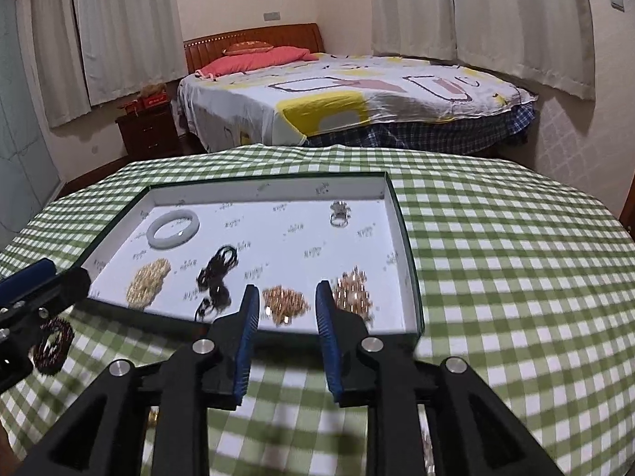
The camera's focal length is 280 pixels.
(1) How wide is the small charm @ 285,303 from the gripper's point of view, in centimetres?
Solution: Around 3.1 centimetres.
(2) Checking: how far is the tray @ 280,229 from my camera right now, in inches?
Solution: Around 11.9 inches.
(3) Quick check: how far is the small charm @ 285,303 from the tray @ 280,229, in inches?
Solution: Around 4.1 inches.
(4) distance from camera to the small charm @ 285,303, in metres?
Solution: Around 0.215 metres.
